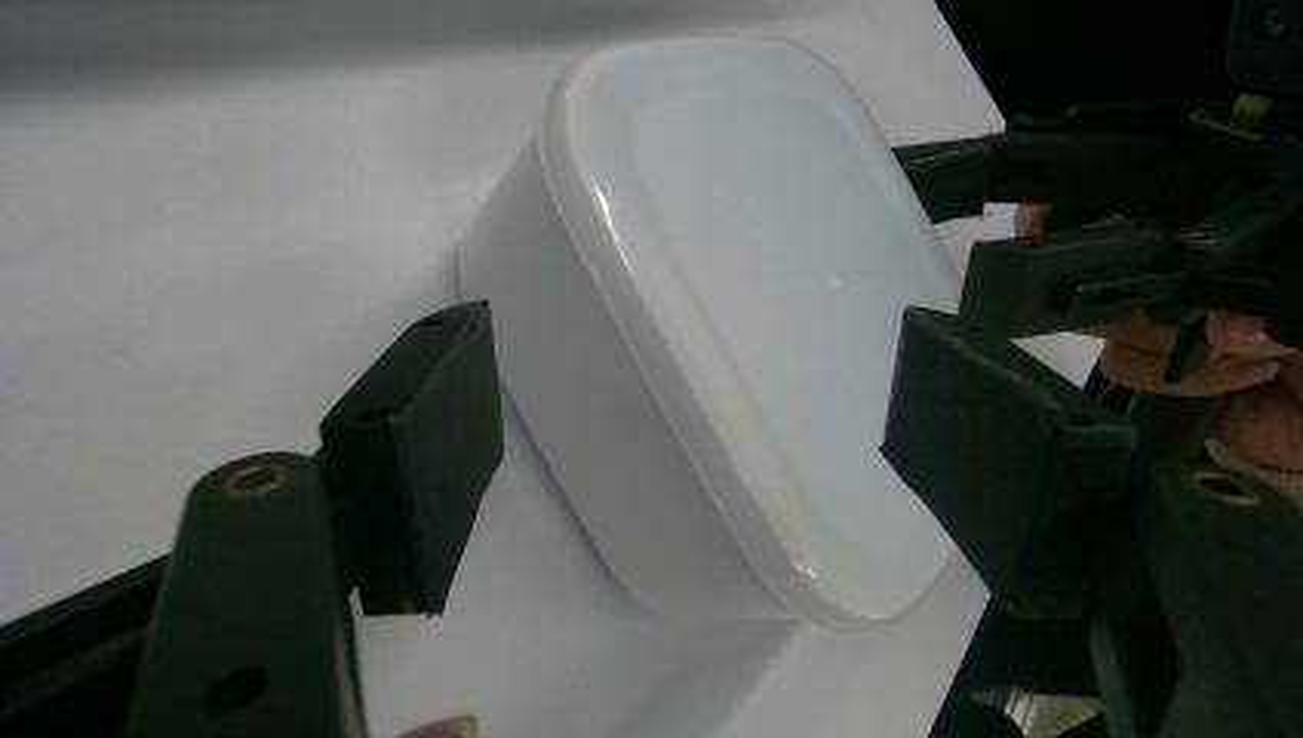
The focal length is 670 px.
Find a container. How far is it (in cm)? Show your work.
Pixel: (702, 253)
Edges: (585, 59), (885, 617)
Span in the image = √((885 − 585)² + (617 − 59)²) = 634 px
True span ≈ 11.4 cm
Distance = focal length × true span / span in the image = 670 × 11.4 / 634 = 12.0 cm
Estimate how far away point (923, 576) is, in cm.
13.1
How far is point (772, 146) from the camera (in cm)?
14.9
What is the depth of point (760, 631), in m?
0.187
